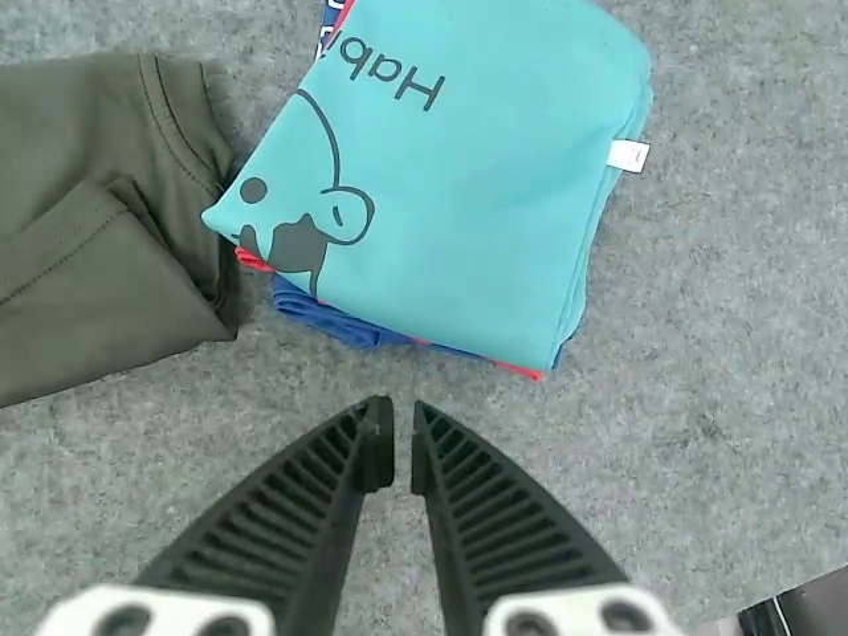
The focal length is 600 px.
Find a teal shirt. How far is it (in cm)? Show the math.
Position in the image: (451, 186)
Endpoints: (288, 100), (598, 224)
Apparent span = sqrt((598 - 288)^2 + (224 - 100)^2) = 334 px
Actual span: about 13.4 cm
Depth = focal length * actual span / apparent span = 600 * 13.4 / 334 = 24.1 cm
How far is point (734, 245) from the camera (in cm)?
34.4
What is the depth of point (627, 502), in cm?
31.2
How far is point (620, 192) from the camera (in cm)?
33.0
